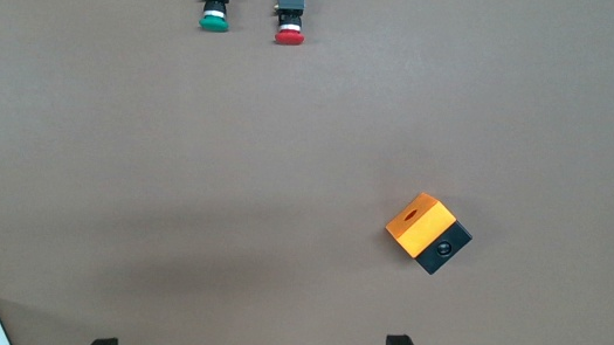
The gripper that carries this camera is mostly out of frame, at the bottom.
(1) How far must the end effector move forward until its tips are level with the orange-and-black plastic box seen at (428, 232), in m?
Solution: 0.395 m
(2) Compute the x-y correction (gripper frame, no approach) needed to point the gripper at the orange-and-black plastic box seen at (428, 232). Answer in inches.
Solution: 7.7 in to the right, then 2.0 in down
